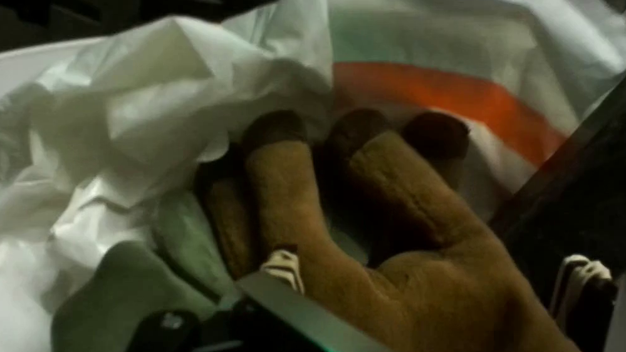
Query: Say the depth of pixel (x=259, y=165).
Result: About 0.177 m.
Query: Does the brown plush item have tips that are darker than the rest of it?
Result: Yes, its tips are a darker brown.
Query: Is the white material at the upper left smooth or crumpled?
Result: The white material is crumpled.
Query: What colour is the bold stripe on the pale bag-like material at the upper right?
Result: Orange
